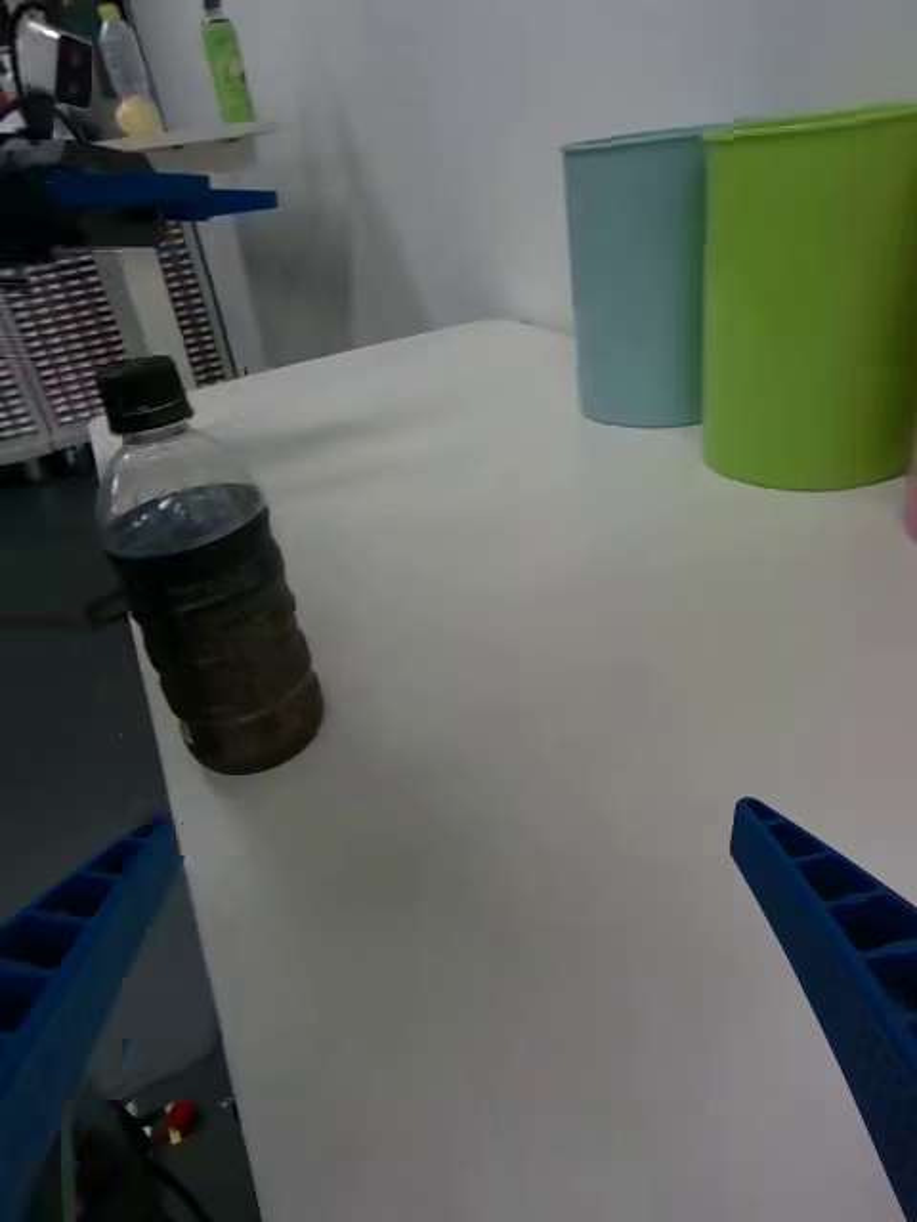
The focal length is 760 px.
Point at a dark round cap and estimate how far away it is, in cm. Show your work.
Location: (140, 394)
Edge pixels: (104, 404), (180, 383)
Size in the image = √((180 - 104)² + (404 - 383)²) = 79 px
Physical size ≈ 2.8 cm
Depth = focal length · physical size / size in the image = 760 · 2.8 / 79 = 26.9 cm
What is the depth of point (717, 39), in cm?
62.3
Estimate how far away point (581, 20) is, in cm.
75.5
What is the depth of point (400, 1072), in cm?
22.7
